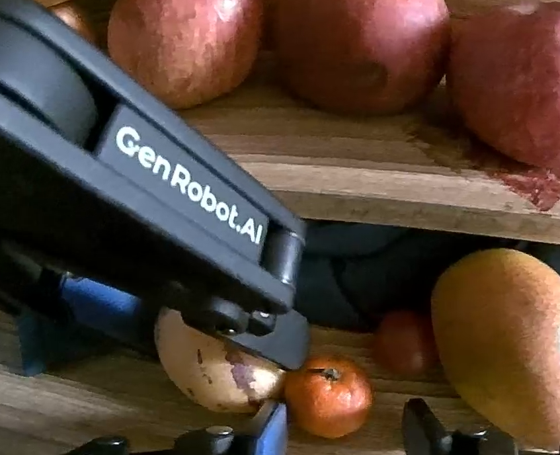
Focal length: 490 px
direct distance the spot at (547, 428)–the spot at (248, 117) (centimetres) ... 15.9
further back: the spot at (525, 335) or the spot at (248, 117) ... spot at (248, 117)
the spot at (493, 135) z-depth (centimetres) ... 15.2
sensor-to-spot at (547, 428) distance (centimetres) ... 13.2
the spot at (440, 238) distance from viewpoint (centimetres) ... 17.2
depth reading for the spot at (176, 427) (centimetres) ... 17.2
